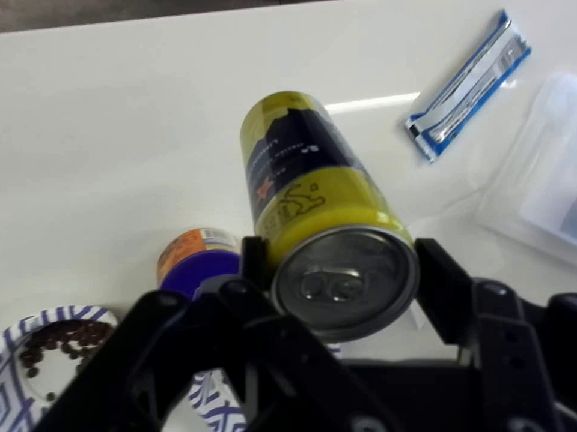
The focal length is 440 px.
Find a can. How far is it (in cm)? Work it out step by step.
Pixel: (339, 254)
Endpoints: (255, 231), (384, 198)
Apparent span = sqrt((384 - 255)^2 + (231 - 198)^2) = 133 px
Real span ≈ 4.9 cm
Distance = focal length * real span / apparent span = 440 * 4.9 / 133 = 16.2 cm
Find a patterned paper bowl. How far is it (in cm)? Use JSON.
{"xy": [13, 398], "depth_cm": 38.5}
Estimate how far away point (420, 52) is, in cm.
39.0
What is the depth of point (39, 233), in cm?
36.3
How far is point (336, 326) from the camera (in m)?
0.163
